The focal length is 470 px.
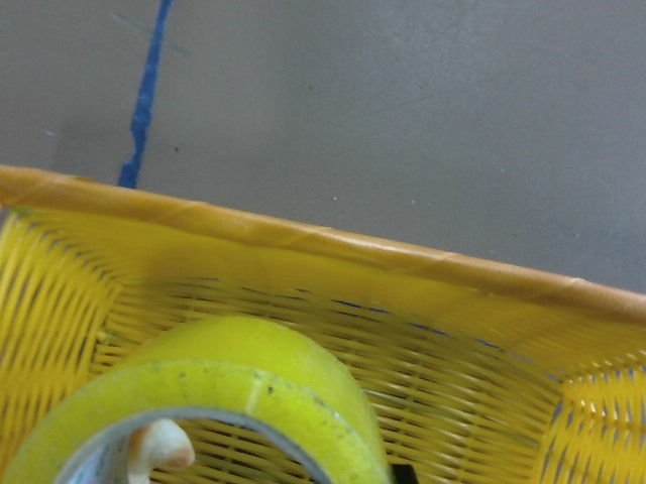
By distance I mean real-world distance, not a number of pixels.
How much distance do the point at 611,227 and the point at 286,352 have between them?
0.195m

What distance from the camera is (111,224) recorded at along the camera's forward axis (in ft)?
0.623

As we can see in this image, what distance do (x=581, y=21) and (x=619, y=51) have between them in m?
0.025

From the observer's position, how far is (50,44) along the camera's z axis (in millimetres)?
268

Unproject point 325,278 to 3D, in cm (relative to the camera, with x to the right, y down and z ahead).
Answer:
(0.1, 1.7, 20.9)

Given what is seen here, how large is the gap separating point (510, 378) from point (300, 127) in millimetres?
168

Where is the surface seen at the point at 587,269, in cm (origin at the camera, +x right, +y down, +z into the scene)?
(13.4, 1.5, 23.6)

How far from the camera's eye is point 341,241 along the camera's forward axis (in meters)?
0.181

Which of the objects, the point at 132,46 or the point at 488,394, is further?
the point at 132,46

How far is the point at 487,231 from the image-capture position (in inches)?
9.51

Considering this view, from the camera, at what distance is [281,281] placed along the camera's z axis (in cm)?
22.3

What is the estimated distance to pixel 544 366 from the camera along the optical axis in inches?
8.94

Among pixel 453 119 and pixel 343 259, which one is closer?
pixel 343 259

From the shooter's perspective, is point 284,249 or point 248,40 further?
point 248,40

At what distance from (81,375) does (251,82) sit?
0.564 feet

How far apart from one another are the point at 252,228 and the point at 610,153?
7.40 inches

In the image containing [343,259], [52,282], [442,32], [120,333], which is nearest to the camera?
[343,259]

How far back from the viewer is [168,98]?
0.260m

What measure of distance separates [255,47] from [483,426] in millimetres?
231

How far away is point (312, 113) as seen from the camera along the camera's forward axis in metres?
0.253

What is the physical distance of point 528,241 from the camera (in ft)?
0.786

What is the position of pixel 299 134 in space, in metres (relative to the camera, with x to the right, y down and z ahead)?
(-0.014, -0.057, 0.253)

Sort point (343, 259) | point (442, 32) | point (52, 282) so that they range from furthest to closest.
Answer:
point (442, 32), point (52, 282), point (343, 259)
